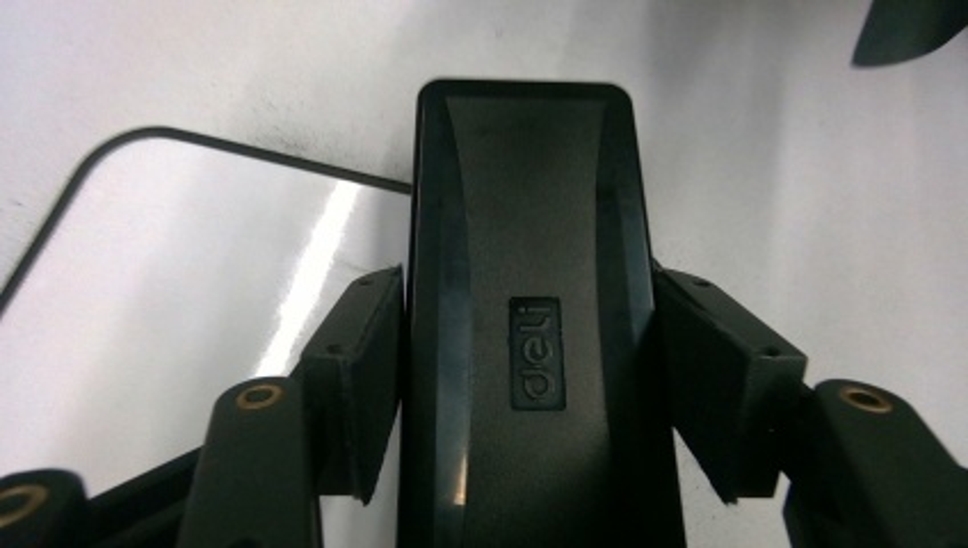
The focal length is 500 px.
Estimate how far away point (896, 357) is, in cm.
13.1
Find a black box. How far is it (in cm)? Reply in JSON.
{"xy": [526, 332], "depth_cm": 8.4}
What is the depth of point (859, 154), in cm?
15.2
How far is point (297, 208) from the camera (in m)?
0.134
